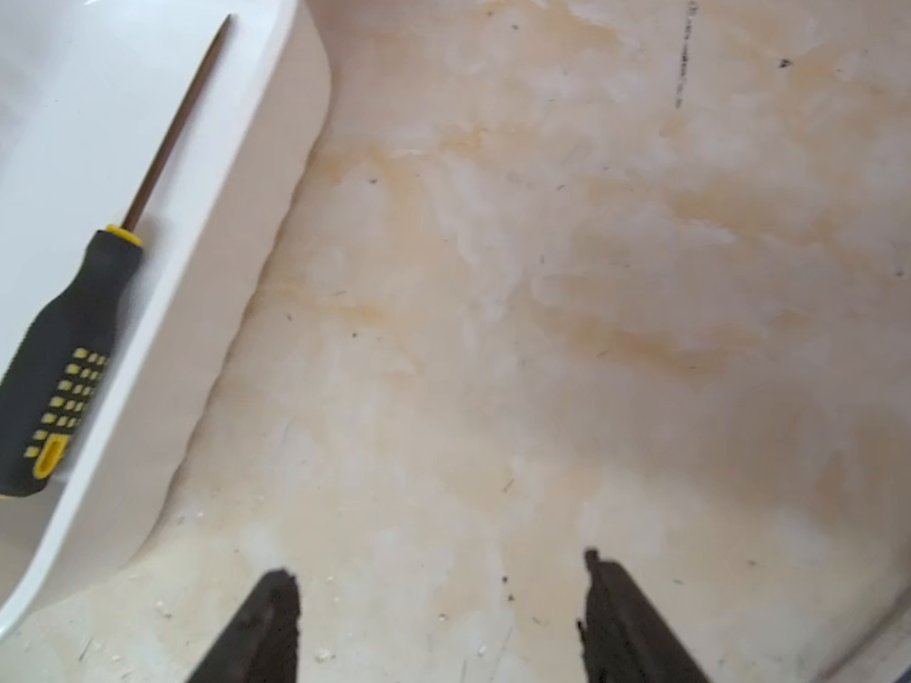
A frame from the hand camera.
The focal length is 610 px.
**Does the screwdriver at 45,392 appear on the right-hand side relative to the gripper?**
no

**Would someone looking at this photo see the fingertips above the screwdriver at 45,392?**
no

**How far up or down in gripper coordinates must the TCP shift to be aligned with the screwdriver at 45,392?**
down: 1.6 in

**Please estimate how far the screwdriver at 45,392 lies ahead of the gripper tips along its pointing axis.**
4.3 in

